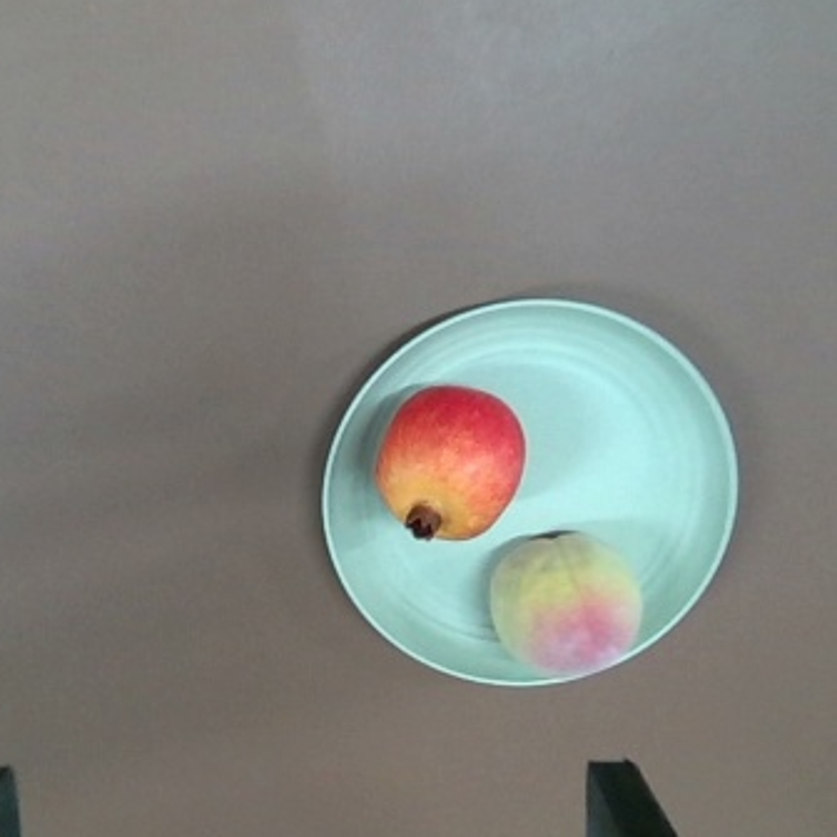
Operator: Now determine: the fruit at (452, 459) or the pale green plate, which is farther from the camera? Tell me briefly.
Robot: That's the pale green plate.
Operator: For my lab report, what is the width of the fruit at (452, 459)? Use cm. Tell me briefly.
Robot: Something like 7.1 centimeters.
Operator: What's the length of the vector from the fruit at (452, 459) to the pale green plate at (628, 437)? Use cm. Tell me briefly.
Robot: 12.8 centimeters or so.
